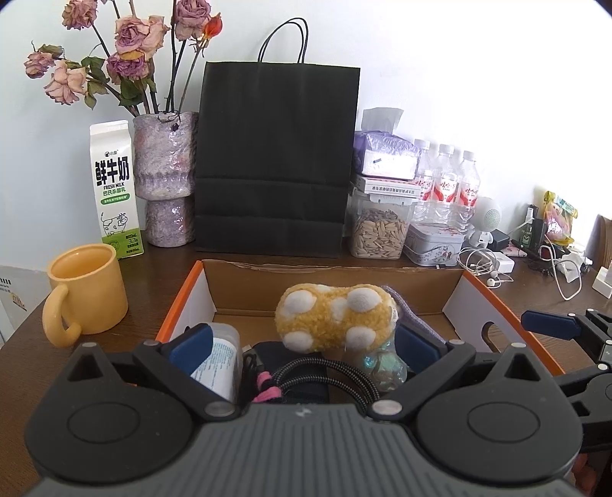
Query: Which arrow key, left or right, moves a cursor on this image from the yellow mug toward the yellow plush toy?
Result: Right
Query: Would the gripper need to open less wide for the black paper bag at pixel x=277, y=128 than for the yellow plush toy?
Result: No
Query: Shove the yellow plush toy toward the white bottle at pixel x=445, y=183: does it go right or left in this picture?
Result: Right
Query: To crop away whatever lies beyond the yellow mug, on the side opposite the white bottle at pixel x=445, y=183, which edge of the image would you trim, left or right?
Result: Left
Query: After exchanging the positions of the white bottle at pixel x=445, y=183 and the yellow plush toy, would the camera see the yellow plush toy as the more distant of the two?
Result: Yes
